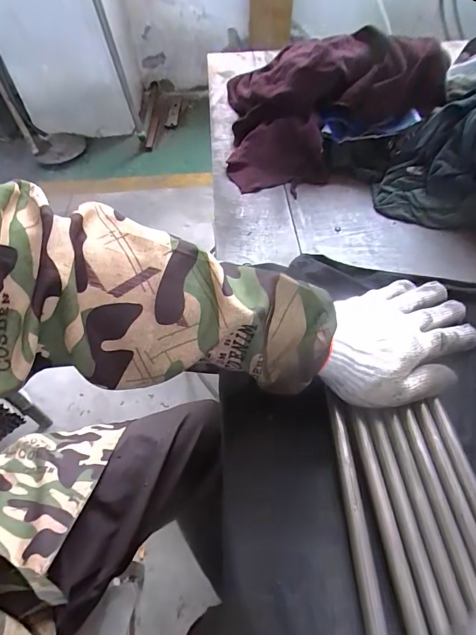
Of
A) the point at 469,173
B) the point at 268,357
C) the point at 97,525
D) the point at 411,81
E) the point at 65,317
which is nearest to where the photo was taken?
the point at 65,317

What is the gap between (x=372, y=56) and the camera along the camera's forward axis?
0.541 m

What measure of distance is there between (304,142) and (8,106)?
6.010 ft

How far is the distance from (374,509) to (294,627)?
0.318 ft

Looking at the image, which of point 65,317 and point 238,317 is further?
point 238,317

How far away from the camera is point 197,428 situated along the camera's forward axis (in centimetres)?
52.8

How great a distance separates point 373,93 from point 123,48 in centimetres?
123.7

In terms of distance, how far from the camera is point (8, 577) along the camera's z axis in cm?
20.3

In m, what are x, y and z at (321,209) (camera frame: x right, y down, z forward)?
(0.117, -0.151, 0.514)

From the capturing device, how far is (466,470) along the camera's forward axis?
0.960 feet

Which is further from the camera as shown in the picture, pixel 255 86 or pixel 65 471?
pixel 255 86

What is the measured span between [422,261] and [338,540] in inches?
12.76

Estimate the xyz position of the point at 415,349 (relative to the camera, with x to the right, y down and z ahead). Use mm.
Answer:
(153, 27, 316)

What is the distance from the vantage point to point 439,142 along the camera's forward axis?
19.30 inches

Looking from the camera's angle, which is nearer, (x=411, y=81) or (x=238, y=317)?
(x=238, y=317)

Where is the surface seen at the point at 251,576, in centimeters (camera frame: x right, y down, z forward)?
(1.0, 18.5, 26.2)

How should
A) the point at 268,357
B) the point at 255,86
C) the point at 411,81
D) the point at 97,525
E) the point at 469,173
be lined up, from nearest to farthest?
the point at 268,357, the point at 97,525, the point at 469,173, the point at 411,81, the point at 255,86

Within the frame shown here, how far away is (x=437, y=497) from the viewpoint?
0.925 ft

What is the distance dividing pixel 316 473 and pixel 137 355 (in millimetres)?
174

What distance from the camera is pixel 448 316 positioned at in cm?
36.7

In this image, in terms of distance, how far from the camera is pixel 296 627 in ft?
0.805

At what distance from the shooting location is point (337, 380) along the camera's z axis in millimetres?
307

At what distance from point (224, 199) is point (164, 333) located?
1.108 feet
